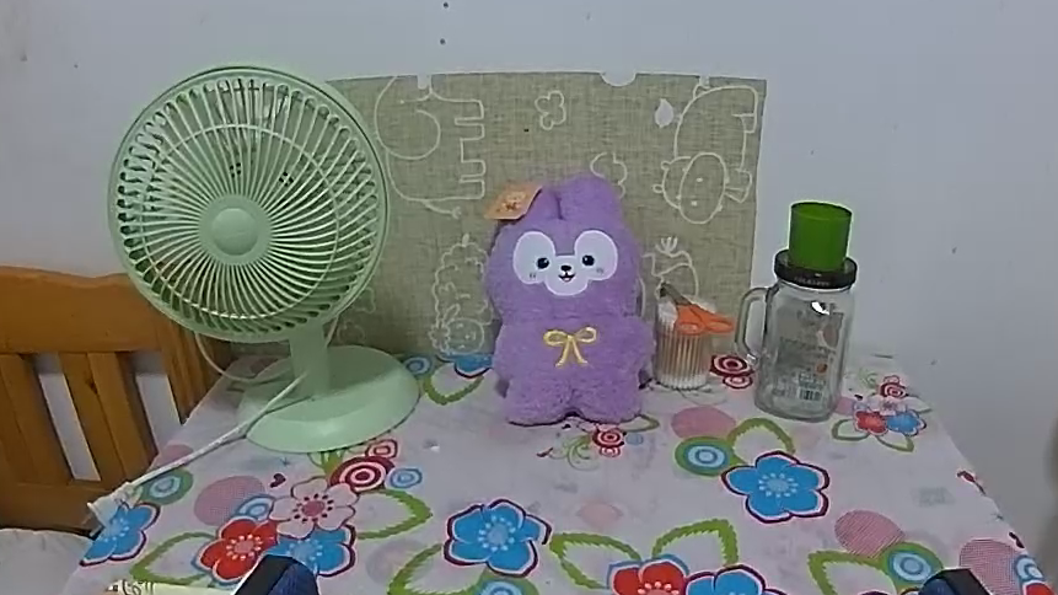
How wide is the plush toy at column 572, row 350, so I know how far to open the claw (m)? ~0.124 meters
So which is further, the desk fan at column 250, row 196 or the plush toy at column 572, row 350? the plush toy
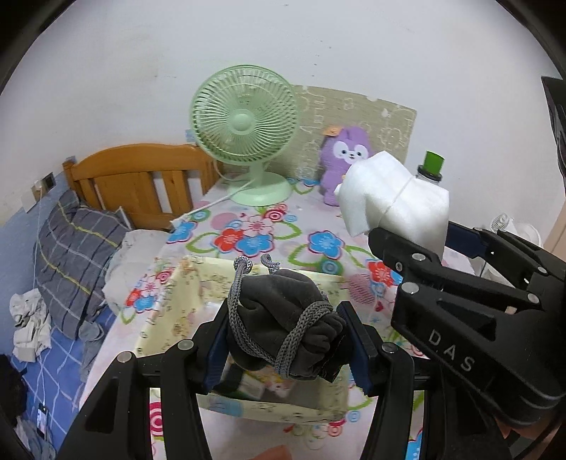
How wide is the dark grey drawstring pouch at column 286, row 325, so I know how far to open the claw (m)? ~0.052 meters
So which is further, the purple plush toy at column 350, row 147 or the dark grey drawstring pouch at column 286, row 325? the purple plush toy
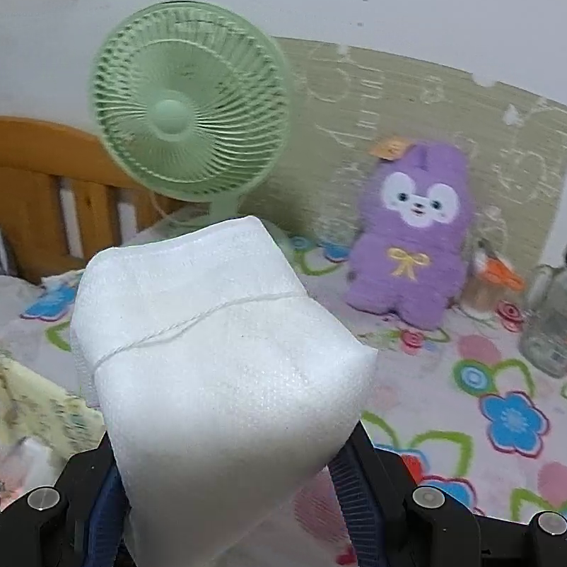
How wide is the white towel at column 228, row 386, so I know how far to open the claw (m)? ~0.063 meters
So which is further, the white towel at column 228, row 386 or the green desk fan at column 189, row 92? the green desk fan
